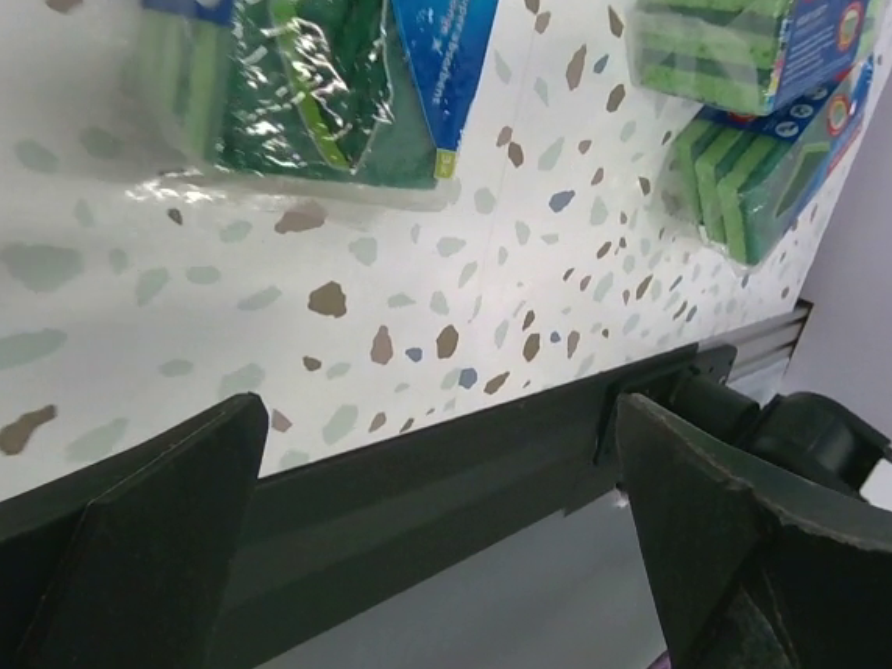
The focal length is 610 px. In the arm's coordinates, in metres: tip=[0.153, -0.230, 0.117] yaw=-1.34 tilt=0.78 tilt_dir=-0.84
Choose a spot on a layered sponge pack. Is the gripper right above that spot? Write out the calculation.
Layered sponge pack: at (750, 17)
Going straight down, the gripper lands at: (251, 265)
Error right in the image ≈ 0.212 m
Error up in the image ≈ 0.080 m
Image right, in the arm's axes = (cos(yaw), sin(yaw)) = (cos(-1.34), sin(-1.34)) = (0.229, -0.973)
Image up, in the arm's axes = (-sin(yaw), cos(yaw)) = (0.973, 0.229)
Move = error right × image right + error up × image up = 0.212 × (0.229, -0.973) + 0.080 × (0.973, 0.229) = (0.126, -0.188) m
New position = tip + move = (0.153, -0.230) + (0.126, -0.188) = (0.279, -0.418) m
Distance to move = √(0.126² + (-0.188)²) = 0.226 m
Lined up (within 0.02 m)? 0.226 ≥ 0.02, so no
